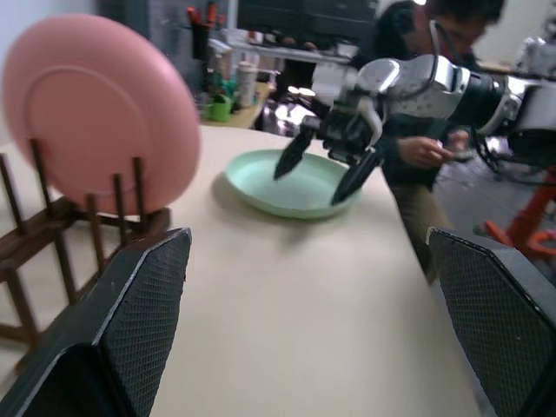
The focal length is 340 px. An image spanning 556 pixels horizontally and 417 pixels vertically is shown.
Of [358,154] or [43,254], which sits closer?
[43,254]

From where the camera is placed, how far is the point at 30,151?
0.32 m

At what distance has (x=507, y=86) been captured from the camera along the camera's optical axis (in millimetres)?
393

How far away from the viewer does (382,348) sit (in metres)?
0.27

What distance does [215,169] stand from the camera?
1.726 ft

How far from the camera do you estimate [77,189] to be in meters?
0.34

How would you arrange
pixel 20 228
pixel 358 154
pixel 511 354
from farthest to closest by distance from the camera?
pixel 358 154 → pixel 20 228 → pixel 511 354

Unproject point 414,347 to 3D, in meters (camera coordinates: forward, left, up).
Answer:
(0.275, -0.111, -0.110)

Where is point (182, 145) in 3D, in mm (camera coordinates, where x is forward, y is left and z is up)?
(305, 85, 59)

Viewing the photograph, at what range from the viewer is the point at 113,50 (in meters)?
0.27

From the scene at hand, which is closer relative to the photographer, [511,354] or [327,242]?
[511,354]

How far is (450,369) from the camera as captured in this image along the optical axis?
10.23 inches

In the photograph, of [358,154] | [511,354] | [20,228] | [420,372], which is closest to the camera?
[511,354]

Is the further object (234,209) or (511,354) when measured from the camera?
(234,209)

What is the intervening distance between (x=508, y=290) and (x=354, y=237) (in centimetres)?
34.3

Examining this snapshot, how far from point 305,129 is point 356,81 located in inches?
3.24

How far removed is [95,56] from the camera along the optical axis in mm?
270

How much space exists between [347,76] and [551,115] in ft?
0.74

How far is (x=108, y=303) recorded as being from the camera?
62 millimetres

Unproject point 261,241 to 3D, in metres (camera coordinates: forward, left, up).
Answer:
(0.379, 0.019, -0.034)

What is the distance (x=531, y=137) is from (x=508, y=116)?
0.04 metres

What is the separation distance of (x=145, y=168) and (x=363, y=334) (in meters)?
0.24

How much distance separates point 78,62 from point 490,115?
43.6 cm
